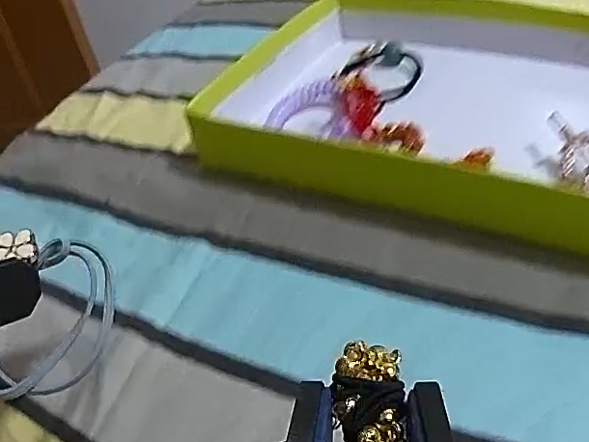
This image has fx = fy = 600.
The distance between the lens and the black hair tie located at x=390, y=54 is 33.1 cm.
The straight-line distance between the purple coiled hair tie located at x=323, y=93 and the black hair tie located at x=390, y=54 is 5.1 cm.
